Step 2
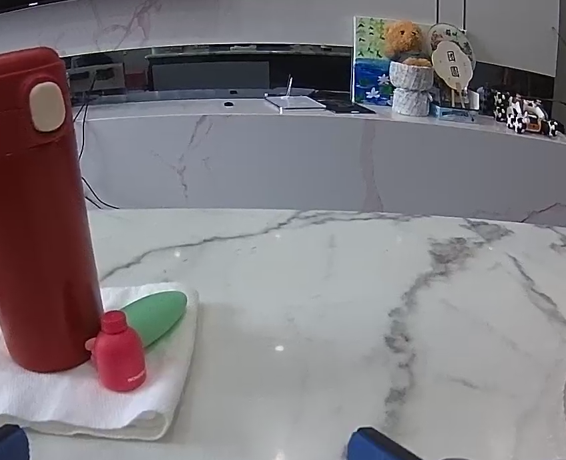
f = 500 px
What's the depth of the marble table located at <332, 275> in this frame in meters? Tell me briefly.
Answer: Maybe 0.39m.
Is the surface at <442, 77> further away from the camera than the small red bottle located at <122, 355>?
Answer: Yes.
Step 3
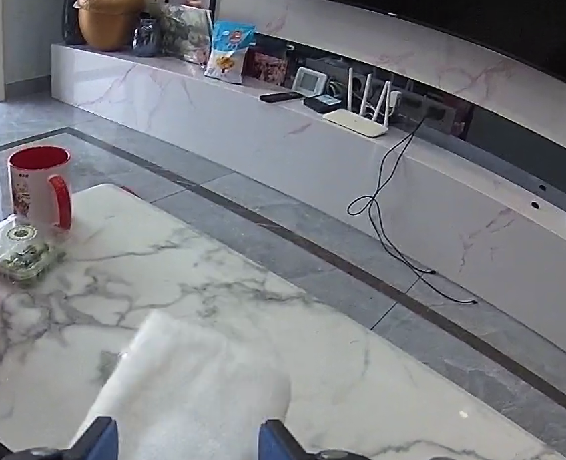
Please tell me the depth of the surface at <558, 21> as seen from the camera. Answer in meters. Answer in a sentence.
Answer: Its depth is about 1.22m.
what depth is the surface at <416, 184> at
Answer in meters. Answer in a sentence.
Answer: Its depth is about 1.50m.
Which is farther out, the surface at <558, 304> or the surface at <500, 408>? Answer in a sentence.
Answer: The surface at <558, 304>, it's more distant.
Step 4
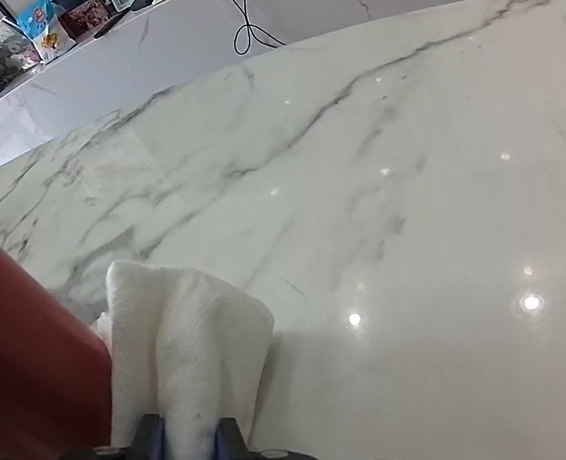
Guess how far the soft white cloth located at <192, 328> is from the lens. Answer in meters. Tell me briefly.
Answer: 0.14m from the camera.
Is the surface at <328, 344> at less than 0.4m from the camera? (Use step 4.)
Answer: Yes.
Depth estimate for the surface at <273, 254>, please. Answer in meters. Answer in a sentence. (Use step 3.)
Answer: Its depth is about 1.46m.
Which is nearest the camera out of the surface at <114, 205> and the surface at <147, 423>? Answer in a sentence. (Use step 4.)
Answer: Pretty sure it's the surface at <147, 423>.
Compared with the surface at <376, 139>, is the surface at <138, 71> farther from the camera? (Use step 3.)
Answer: Yes.
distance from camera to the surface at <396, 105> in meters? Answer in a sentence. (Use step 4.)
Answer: The depth is 0.28m.
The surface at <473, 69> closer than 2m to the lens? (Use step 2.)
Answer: Yes.
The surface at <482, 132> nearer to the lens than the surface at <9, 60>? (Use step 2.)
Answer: No.
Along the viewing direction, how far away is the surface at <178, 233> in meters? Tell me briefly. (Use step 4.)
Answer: Looks like 0.28m.
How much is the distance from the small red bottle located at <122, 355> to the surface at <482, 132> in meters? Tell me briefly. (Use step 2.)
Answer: Straight line: 1.47m.
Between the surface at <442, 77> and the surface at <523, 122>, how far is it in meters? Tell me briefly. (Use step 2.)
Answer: approx 0.30m
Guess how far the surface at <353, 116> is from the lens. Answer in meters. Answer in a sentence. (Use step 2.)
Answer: The surface at <353, 116> sits about 1.46m away.
